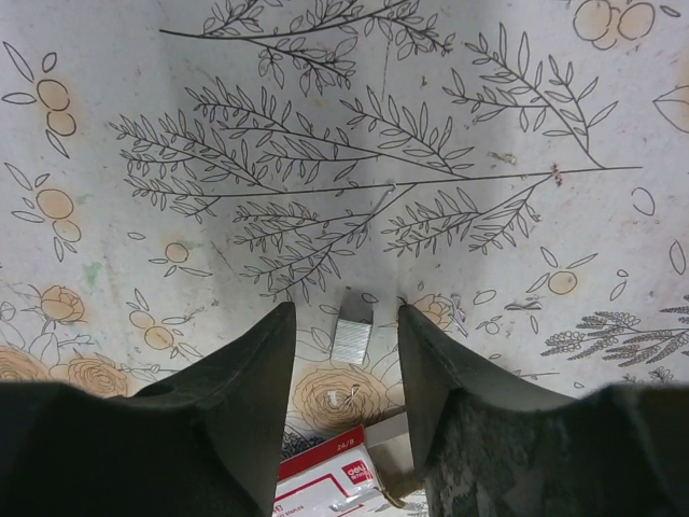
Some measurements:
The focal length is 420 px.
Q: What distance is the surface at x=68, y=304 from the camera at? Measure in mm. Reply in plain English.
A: Somewhere near 162 mm.
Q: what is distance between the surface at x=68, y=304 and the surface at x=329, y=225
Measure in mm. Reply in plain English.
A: Roughly 110 mm in a straight line.
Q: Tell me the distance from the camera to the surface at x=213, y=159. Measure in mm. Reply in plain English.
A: The surface at x=213, y=159 sits about 129 mm away.
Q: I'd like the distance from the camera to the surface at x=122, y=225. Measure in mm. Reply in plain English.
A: About 143 mm from the camera.
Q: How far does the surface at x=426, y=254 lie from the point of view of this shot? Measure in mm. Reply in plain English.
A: Maybe 139 mm.
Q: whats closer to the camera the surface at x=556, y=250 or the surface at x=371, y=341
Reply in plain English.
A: The closer one is the surface at x=556, y=250.
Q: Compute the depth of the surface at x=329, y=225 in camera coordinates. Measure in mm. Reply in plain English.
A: Approximately 137 mm.
